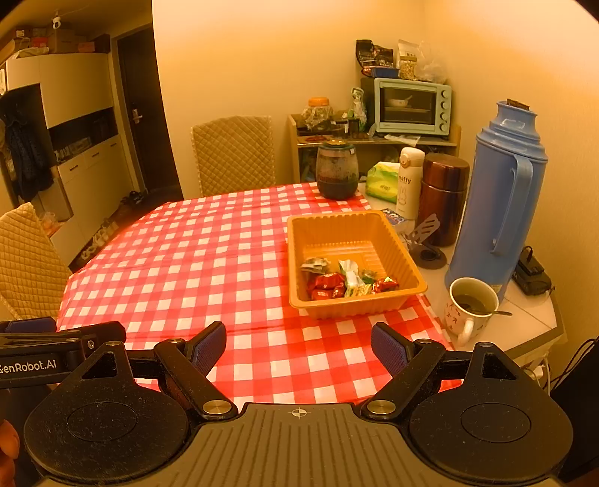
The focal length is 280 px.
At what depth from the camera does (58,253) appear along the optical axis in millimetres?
1690

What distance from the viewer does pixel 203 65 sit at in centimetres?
126.2

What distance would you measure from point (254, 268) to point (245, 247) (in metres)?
0.08

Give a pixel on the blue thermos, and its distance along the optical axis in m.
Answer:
(498, 195), 0.322 m

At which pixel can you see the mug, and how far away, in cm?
(473, 304), 39.8 cm

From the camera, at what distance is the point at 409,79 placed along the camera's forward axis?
114.1 cm

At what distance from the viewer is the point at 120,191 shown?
8.852 feet

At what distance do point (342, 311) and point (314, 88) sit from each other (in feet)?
4.71

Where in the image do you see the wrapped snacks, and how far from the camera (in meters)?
(337, 279), 0.493 meters

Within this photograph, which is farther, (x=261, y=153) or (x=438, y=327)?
(x=261, y=153)

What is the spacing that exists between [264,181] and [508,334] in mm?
1343

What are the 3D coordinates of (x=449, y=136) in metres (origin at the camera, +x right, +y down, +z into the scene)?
(0.844, -0.689, 1.301)

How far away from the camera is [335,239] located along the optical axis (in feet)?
2.05

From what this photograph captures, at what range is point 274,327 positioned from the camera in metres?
0.45

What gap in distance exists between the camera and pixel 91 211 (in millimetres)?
2167

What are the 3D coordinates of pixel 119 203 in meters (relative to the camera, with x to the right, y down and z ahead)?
(-2.044, -0.632, 2.692)

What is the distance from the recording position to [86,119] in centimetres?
203.7

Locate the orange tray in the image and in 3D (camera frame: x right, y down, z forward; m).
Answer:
(393, 240), at (0.184, -0.036, 0.521)

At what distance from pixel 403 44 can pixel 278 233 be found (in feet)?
4.66

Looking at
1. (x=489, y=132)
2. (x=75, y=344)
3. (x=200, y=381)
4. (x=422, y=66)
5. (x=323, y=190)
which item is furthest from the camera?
(x=422, y=66)

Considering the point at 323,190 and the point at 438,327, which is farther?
the point at 323,190
